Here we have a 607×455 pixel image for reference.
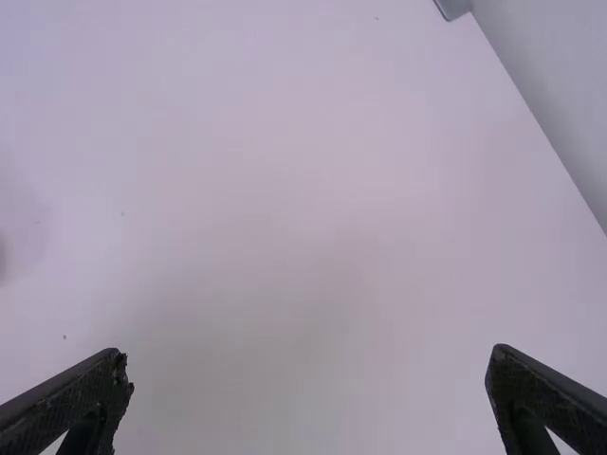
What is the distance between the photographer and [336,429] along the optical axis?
0.21 m

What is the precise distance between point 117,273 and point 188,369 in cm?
6.0

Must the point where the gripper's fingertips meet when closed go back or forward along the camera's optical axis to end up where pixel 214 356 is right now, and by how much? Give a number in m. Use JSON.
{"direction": "forward", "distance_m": 0.099}

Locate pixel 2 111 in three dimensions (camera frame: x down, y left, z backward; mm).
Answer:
(-58, 145, -177)

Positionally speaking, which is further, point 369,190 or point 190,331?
point 369,190

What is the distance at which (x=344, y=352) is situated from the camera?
8.63 inches

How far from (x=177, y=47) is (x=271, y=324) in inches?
6.55

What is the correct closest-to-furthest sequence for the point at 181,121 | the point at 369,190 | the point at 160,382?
the point at 160,382
the point at 181,121
the point at 369,190

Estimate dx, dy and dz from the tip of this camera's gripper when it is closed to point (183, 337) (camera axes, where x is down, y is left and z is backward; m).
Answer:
(0.020, 0.063, -0.095)

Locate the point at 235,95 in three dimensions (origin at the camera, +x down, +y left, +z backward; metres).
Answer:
(-0.081, 0.041, -0.219)

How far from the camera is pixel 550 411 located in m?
0.07

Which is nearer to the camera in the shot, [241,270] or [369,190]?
[241,270]

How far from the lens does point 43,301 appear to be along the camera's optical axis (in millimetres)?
171

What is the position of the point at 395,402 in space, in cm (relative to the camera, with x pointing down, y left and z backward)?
(10.4, -5.6, -22.6)

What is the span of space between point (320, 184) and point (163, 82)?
0.347 feet

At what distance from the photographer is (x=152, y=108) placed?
0.20 meters

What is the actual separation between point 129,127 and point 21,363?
0.405 ft

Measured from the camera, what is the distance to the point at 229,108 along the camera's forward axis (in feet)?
0.71

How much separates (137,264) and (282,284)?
0.252 feet

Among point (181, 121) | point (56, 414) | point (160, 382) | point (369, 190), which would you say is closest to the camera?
point (56, 414)

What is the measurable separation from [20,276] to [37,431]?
5.30 inches

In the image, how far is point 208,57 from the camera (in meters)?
0.22

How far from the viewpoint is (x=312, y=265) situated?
0.22m

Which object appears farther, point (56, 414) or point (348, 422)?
point (348, 422)

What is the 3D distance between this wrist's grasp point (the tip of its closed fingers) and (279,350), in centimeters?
11.6

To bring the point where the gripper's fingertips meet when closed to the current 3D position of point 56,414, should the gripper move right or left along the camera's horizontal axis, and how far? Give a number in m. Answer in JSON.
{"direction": "left", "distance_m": 0.048}

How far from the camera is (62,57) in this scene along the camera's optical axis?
0.19 metres
